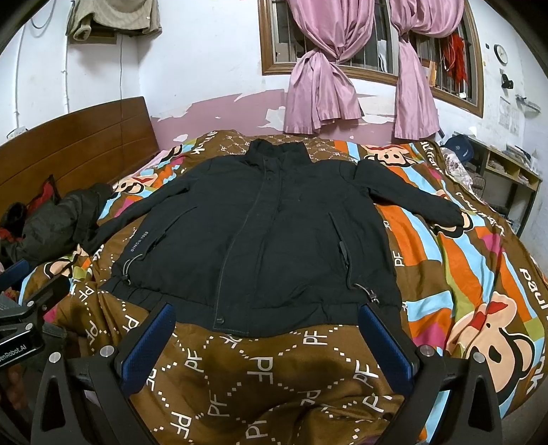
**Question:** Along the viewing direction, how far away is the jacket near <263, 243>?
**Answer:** 388 millimeters.

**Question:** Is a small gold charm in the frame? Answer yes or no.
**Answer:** No.

